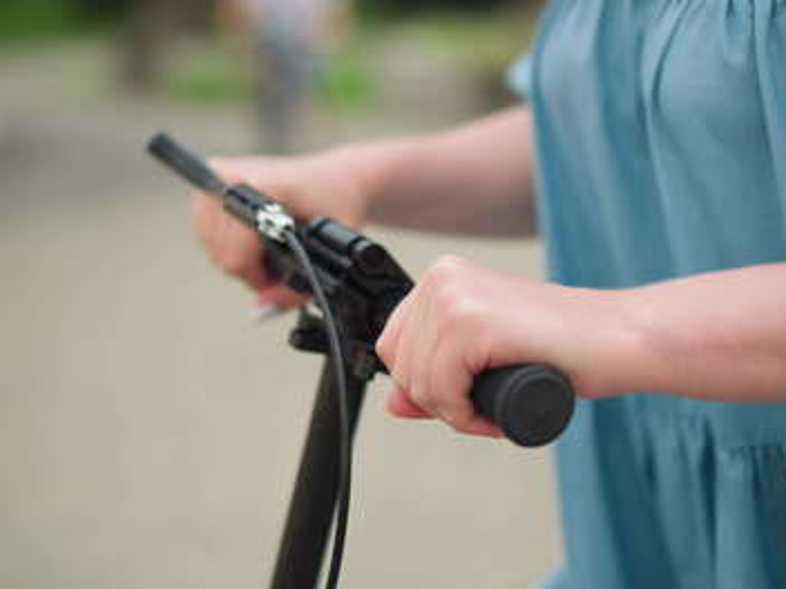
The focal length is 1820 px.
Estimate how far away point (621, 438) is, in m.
1.078
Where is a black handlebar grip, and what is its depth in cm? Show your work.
Position in the image: (525, 402)
Opposite edges: (472, 389), (572, 413)
Size in the image = √((572 − 472)² + (413 − 389)²) = 103 px
Real size ≈ 4.3 cm
Depth = focal length × real size / size in the image = 1820 × 4.3 / 103 = 76.0 cm
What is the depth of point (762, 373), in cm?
79.7
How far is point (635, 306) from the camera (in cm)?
79.7
